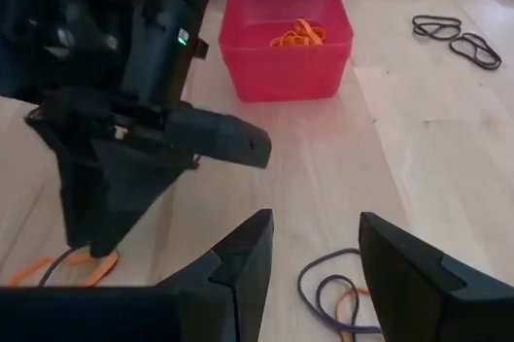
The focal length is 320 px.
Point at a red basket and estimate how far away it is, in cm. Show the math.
Position in the image: (294, 73)
Edge pixels: (220, 47), (351, 47)
Apparent span = 351 − 220 = 131 px
True span ≈ 11.9 cm
Depth = focal length × true span ÷ apparent span = 320 × 11.9 ÷ 131 = 29.1 cm
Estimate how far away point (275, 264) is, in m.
0.227
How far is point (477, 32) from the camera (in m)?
0.414
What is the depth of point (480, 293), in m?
0.057
